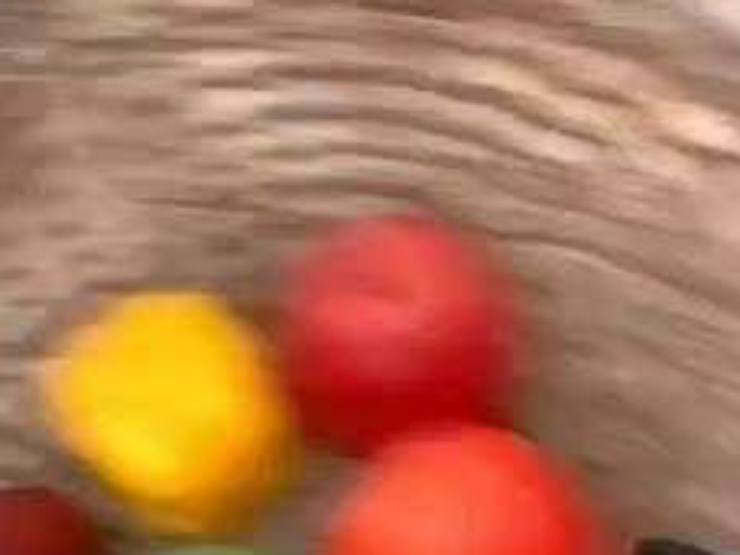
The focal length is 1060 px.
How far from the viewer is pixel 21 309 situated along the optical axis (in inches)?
14.74

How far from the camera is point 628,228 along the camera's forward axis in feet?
1.107

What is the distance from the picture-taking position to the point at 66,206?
355mm

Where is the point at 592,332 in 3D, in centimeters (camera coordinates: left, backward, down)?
(-7.2, -36.6, 1.9)

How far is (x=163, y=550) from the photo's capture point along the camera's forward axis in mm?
378

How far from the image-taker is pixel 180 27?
30.2 centimetres

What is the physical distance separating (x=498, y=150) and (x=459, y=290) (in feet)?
0.181

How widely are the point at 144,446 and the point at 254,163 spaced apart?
4.43 inches

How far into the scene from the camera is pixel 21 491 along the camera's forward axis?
0.354 metres

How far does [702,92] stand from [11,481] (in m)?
0.285

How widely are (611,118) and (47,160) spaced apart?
16.9 cm

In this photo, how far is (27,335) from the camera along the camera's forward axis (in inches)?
15.21

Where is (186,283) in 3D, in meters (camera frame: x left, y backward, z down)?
(0.074, -0.419, 0.003)

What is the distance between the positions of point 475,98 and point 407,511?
13.0cm

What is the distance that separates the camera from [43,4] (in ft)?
0.835

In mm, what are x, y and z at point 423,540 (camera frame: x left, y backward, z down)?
(-13, -277, 69)

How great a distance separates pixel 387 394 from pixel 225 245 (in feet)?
0.399

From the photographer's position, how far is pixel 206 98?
34.4cm
